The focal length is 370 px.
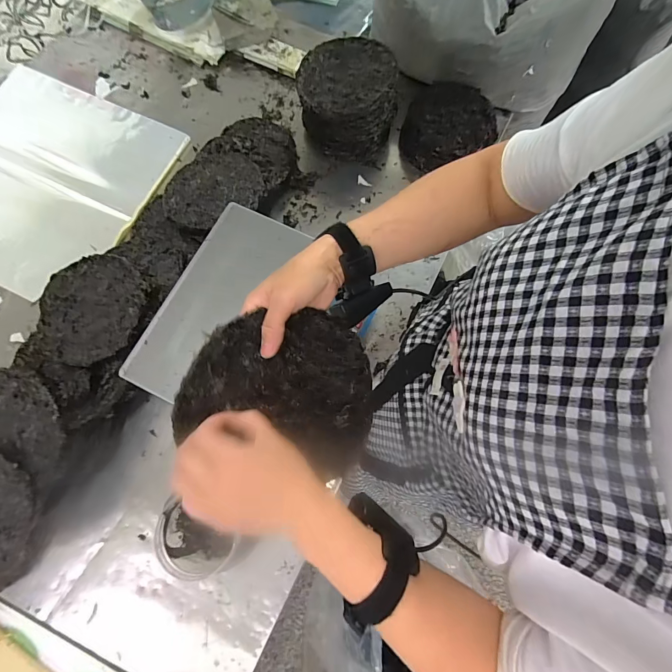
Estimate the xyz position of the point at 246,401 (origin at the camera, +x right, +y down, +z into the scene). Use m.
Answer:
(-0.083, 0.061, 0.345)

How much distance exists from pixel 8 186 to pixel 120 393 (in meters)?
0.671

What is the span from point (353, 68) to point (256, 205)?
367 mm

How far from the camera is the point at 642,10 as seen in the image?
986 millimetres

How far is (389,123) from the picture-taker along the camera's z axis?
84.1 cm

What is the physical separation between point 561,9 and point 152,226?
92.9cm

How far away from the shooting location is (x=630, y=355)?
0.595 ft

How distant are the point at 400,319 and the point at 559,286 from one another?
558mm

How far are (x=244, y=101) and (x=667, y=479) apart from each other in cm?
112.4

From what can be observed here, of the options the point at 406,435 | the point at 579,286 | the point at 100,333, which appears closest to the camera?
the point at 579,286

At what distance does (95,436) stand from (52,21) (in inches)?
58.53

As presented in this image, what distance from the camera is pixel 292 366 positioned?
363mm

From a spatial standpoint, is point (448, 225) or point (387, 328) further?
point (387, 328)

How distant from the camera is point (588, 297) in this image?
20.5 centimetres

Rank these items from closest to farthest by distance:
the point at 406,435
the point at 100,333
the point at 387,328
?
the point at 406,435 < the point at 100,333 < the point at 387,328

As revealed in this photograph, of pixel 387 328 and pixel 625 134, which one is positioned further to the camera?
pixel 387 328

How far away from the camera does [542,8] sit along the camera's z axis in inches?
28.59

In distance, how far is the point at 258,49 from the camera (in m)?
0.991

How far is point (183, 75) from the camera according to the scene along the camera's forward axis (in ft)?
3.241

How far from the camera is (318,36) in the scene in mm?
1064

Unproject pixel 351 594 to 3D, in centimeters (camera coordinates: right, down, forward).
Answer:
(1.2, 19.9, 28.5)

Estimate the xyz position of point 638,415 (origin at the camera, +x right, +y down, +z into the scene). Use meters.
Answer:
(0.139, 0.037, 0.169)

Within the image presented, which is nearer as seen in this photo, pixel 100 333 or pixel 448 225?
pixel 448 225
